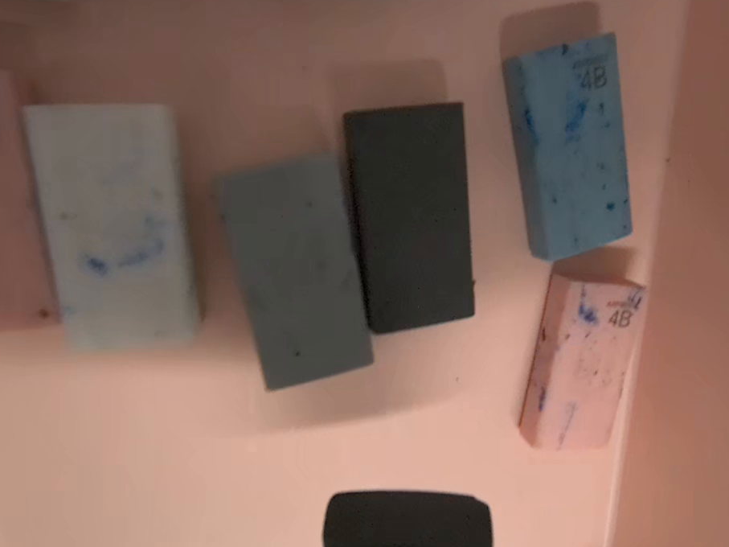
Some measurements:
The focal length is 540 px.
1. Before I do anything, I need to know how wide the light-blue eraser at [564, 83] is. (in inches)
About 1.0 inches, judging by the image.
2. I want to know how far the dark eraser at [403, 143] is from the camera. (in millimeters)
Roughly 107 millimeters from the viewpoint.
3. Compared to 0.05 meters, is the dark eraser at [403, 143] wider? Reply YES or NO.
NO
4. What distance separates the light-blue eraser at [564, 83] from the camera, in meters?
Approximately 0.115 meters.
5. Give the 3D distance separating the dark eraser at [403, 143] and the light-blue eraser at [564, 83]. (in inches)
roughly 1.5 inches
